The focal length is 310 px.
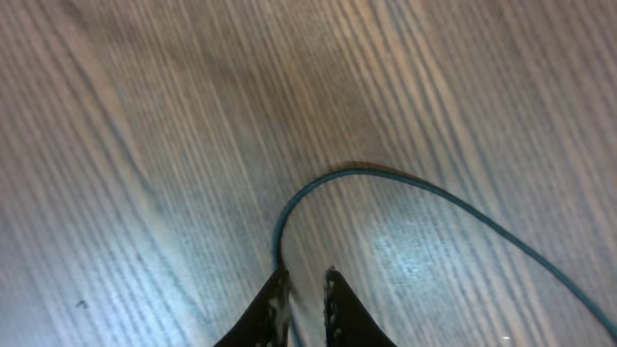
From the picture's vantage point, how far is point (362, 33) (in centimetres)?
16.1

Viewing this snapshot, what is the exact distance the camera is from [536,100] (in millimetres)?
159

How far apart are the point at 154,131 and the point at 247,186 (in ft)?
0.187

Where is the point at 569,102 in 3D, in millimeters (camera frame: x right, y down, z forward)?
(133, -37, 159)

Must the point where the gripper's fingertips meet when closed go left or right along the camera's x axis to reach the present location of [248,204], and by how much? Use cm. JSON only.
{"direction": "left", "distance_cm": 3.1}

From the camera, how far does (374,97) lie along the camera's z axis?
6.35 inches

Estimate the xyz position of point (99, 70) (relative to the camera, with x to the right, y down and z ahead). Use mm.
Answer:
(-111, -55, 165)

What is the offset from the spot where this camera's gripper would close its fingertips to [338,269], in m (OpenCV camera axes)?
(0.016, 0.016, 0.067)

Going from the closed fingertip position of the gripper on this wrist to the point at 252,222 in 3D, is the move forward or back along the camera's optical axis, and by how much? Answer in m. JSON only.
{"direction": "forward", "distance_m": 0.068}

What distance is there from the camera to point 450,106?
0.526ft

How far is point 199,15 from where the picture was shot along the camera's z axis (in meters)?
0.163

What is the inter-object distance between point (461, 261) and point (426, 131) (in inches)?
2.74

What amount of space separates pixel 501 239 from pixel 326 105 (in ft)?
0.374

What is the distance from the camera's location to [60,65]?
0.542ft

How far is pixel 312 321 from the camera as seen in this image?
16.3cm

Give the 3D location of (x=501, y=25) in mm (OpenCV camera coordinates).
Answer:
(99, -77, 159)

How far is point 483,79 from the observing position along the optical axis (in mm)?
160

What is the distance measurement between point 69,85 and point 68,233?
3.12 inches

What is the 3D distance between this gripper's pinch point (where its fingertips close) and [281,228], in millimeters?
69

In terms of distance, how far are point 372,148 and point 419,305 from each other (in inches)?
3.33

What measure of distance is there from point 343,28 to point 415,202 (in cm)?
9.8

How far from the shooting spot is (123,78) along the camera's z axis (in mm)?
164
